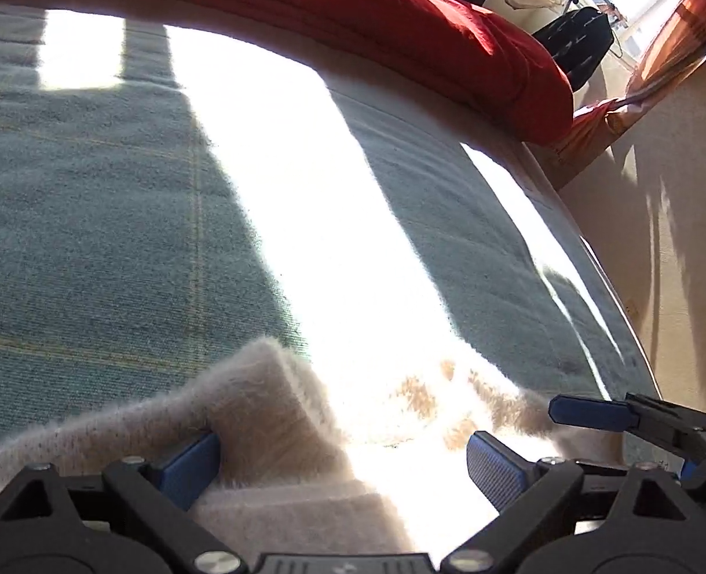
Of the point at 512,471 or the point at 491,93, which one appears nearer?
the point at 512,471

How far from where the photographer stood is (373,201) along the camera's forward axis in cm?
34.7

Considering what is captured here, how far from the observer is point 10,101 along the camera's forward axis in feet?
0.684

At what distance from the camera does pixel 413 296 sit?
29.8 cm

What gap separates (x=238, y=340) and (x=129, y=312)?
5.4cm

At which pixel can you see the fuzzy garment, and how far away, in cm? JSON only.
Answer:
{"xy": [256, 406], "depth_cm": 15.7}

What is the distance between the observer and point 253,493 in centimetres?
13.4

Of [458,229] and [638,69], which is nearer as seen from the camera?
[458,229]

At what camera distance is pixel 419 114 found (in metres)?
0.567

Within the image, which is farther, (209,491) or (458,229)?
(458,229)

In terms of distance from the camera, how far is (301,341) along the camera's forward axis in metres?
0.218

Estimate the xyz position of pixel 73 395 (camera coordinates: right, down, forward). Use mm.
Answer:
(-106, 39, 137)

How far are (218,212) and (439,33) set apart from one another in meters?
0.579

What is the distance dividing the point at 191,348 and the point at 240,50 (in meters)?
0.373

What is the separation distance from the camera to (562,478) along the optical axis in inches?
3.15

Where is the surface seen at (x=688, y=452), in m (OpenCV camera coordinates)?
(0.185, 0.083, 0.171)

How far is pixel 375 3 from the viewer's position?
55.6cm
